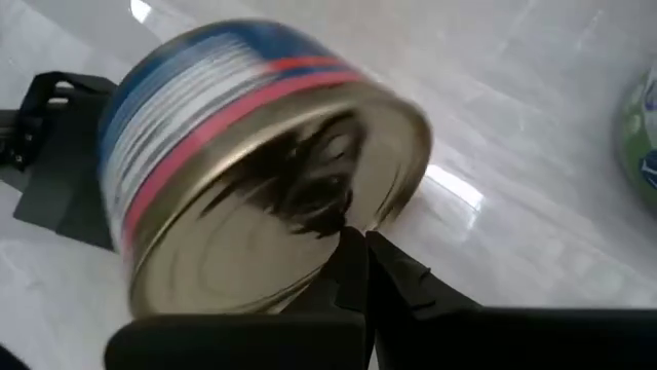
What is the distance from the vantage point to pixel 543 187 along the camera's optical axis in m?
0.12

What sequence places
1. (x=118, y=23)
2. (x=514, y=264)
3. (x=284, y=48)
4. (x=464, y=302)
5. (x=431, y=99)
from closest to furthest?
(x=464, y=302) → (x=284, y=48) → (x=514, y=264) → (x=431, y=99) → (x=118, y=23)

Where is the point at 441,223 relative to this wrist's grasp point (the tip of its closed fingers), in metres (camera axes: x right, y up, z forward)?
(0.030, 0.004, 0.015)

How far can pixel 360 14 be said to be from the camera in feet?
0.52

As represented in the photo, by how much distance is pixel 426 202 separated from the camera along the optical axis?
12.8cm

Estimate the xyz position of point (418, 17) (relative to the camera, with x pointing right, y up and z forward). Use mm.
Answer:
(39, 75, 149)

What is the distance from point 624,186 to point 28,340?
0.28 metres

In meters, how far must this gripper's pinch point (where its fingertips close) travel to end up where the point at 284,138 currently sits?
0.05

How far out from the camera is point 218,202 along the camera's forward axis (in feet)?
0.26

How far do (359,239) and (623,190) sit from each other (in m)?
0.09

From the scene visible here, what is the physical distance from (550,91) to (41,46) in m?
0.32

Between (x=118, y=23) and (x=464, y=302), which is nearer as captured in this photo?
(x=464, y=302)

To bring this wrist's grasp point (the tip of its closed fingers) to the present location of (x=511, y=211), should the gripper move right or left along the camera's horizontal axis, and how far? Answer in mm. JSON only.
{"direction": "right", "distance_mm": 53}

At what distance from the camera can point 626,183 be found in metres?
0.11

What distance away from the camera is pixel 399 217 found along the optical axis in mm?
129

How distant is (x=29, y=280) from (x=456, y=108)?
9.44 inches

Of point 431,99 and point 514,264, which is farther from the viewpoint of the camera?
point 431,99

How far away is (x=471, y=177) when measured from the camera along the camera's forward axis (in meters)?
0.12

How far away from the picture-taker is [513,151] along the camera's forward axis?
0.402 ft

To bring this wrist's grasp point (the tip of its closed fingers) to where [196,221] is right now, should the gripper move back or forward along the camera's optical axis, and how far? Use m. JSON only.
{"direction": "back", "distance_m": 0.031}

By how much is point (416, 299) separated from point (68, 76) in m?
0.17

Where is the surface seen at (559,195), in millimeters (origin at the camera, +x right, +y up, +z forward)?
(79, -3, 114)

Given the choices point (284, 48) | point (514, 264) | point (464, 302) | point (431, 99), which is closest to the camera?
point (464, 302)

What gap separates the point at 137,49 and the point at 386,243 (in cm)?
20.1

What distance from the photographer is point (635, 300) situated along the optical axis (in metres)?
0.10

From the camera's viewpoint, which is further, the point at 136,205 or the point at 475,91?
the point at 475,91

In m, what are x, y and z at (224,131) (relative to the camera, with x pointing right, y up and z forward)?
(-0.024, 0.012, 0.073)
